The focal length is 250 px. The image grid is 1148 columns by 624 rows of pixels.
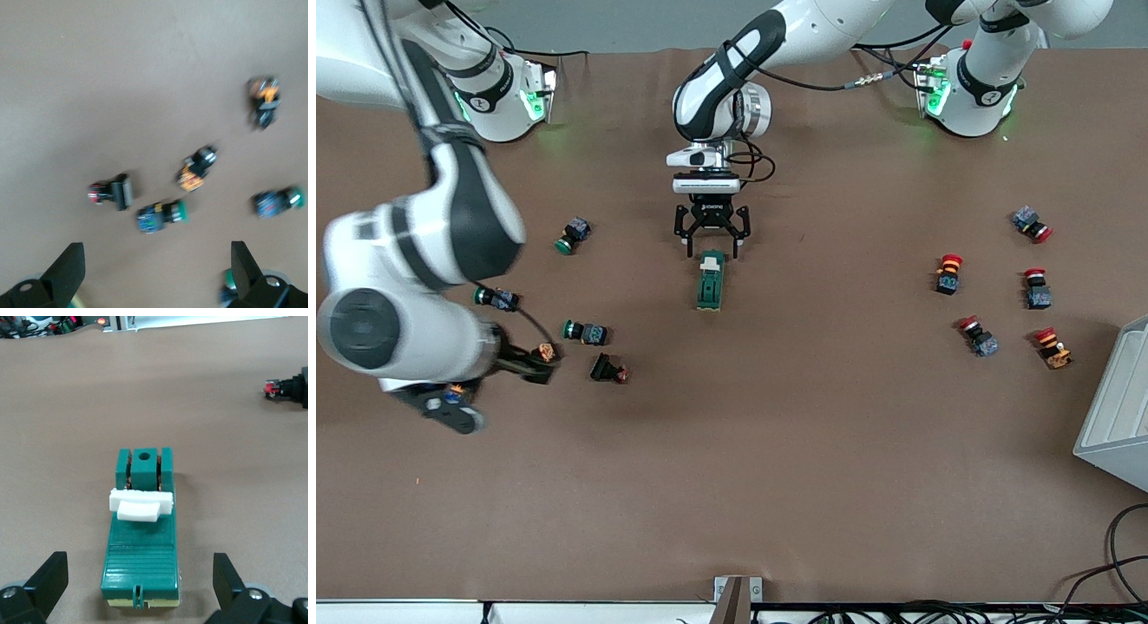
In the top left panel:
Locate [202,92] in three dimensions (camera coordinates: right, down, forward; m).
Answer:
(0.072, -0.092, 0.369)

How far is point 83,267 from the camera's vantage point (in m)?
0.153

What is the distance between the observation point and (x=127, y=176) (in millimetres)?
395

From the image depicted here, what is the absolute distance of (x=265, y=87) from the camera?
0.339 meters

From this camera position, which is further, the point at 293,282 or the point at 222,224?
the point at 293,282

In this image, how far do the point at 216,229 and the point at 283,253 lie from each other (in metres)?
0.150

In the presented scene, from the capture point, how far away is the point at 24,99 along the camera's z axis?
1.209 ft

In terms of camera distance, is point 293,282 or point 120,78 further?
point 293,282

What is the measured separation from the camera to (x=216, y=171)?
40.7cm

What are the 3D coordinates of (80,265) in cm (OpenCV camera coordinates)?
(-4.2, 6.4, 14.7)

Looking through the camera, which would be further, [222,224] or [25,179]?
[222,224]

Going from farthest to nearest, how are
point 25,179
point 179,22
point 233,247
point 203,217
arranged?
point 203,217
point 25,179
point 179,22
point 233,247

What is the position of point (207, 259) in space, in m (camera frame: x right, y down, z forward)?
(0.100, 0.198, 0.458)

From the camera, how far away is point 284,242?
17.85 inches

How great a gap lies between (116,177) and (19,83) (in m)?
0.190

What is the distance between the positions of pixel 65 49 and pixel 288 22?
31.7 centimetres

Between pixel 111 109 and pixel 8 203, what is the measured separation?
0.743ft

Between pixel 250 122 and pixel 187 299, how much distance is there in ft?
1.193

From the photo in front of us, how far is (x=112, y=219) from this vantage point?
428mm

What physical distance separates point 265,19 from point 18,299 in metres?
0.405

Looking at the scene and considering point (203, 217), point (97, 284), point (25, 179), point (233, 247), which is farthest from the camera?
point (97, 284)

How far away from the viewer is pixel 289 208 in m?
0.432

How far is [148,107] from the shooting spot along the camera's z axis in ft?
1.228
